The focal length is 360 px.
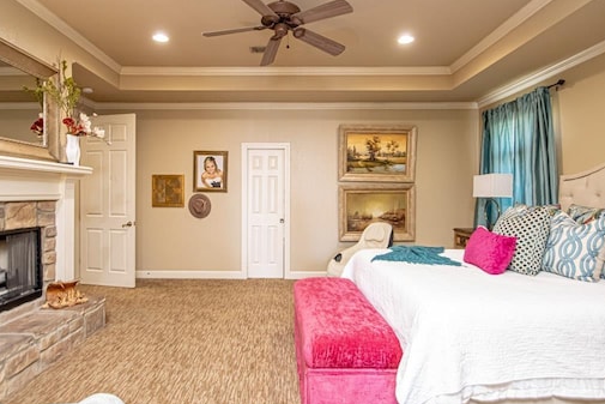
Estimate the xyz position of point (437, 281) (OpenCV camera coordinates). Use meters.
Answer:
(0.80, 0.47, 2.22)

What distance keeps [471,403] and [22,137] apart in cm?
350

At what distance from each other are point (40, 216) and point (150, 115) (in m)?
2.56

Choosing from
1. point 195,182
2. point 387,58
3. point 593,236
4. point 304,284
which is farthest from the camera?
point 195,182

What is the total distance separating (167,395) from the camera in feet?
7.30

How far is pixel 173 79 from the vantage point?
444 cm

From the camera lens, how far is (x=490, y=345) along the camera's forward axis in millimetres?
1779

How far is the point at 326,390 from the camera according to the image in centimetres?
194

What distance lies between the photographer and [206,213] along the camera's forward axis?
5.18 metres

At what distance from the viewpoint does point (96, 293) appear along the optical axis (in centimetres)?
431

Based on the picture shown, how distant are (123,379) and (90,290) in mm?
2507

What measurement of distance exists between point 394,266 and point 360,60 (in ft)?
8.81

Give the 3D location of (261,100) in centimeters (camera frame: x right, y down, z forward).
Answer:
(-58, -143, 502)

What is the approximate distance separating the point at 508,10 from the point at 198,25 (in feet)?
8.98

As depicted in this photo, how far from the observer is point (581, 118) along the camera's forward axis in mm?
3528

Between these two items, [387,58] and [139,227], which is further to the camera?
[139,227]

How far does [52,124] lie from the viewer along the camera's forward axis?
3.01 metres

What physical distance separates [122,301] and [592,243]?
4285mm

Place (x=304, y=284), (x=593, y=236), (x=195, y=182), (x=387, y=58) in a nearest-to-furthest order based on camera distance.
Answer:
(x=593, y=236) < (x=304, y=284) < (x=387, y=58) < (x=195, y=182)

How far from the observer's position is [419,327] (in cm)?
181

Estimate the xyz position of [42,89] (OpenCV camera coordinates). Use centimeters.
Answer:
(-219, -95, 287)

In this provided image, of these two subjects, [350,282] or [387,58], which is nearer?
[350,282]

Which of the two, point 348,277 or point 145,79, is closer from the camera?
point 348,277
